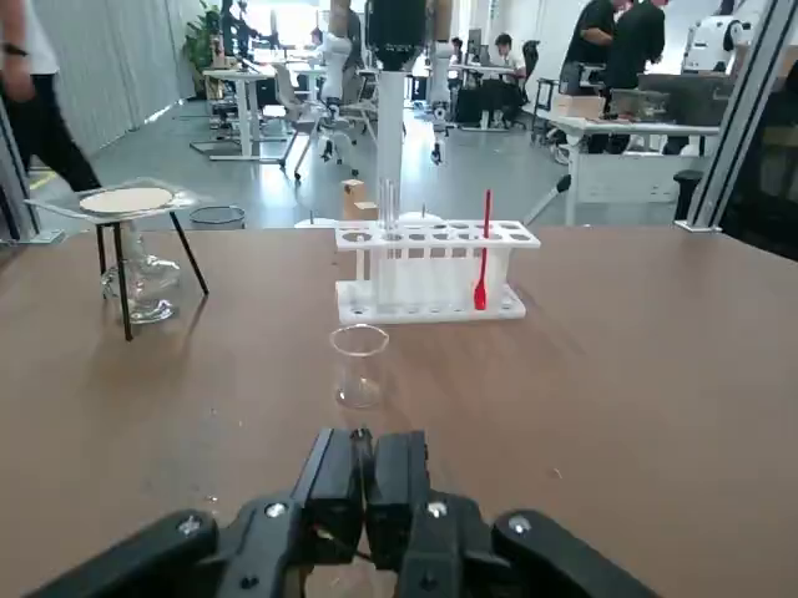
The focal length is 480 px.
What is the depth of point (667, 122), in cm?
247.1
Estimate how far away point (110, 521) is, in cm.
30.8
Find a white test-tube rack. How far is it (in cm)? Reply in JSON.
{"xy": [422, 268], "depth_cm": 53.5}
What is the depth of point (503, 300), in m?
0.593
